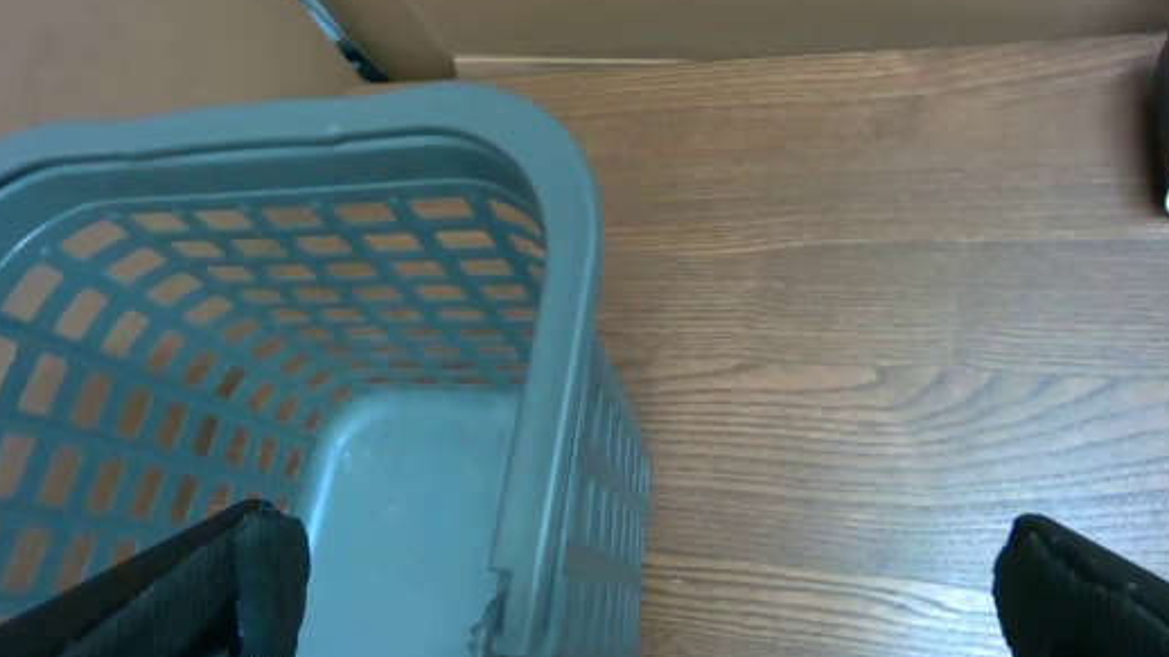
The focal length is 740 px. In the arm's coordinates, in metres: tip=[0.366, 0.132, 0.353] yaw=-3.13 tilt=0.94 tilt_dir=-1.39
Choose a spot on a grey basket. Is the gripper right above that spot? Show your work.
Grey basket: pixel (258, 305)
Where the gripper would land: (783, 631)
Offset right in the picture ~ -0.259 m
Offset up in the picture ~ 0.154 m
Picture right, in the arm's axes = (cos(yaw), sin(yaw)) = (cos(-3.13), sin(-3.13)) = (-1.000, -0.012)
Picture up, in the arm's axes = (-sin(yaw), cos(yaw)) = (0.012, -1.000)
Move = offset right * picture right + offset up * picture up = -0.259 * (-1.000, -0.012) + 0.154 * (0.012, -1.000) = (0.261, -0.151) m
Goal = tip + move = (0.366, 0.132) + (0.261, -0.151) = (0.627, -0.019) m
Length of the move = sqrt(0.261**2 + (-0.151)**2) = 0.302 m
Lined up (within 0.02 m)? 0.302 >= 0.02, so no
